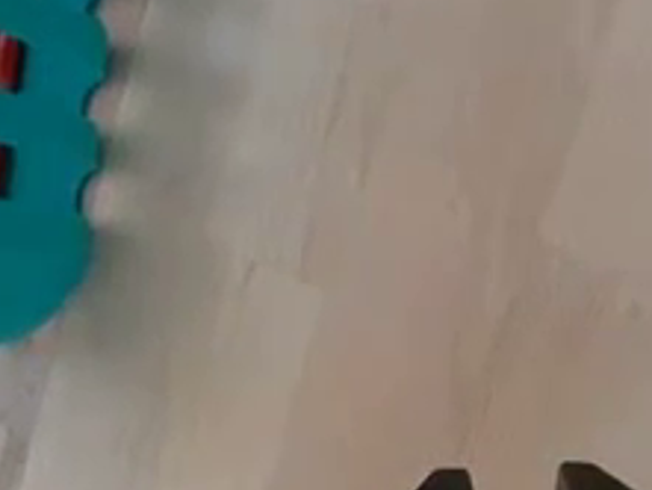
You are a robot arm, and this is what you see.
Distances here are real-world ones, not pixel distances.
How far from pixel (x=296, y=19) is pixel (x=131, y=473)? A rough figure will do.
13 cm
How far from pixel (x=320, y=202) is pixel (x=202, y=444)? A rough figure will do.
7 cm
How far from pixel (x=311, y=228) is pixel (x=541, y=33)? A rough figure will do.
7 cm
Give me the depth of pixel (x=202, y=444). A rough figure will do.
25 cm
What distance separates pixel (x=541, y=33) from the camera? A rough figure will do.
19 cm
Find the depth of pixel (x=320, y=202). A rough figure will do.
23 cm
